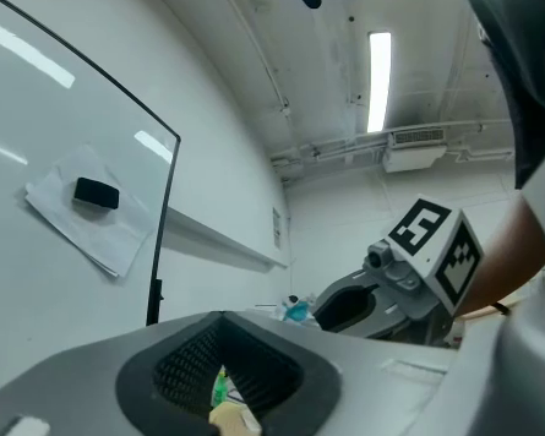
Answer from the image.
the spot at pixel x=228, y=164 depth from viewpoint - 1.52 m
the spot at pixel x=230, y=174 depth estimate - 1.53 m
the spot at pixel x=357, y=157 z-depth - 3.36 m
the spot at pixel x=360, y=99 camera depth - 2.27 m
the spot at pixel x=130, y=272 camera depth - 0.40 m
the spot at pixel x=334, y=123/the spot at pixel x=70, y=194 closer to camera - the spot at pixel x=70, y=194
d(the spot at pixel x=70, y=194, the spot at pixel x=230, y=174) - 1.31 m
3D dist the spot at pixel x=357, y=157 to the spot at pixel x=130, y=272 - 3.78 m
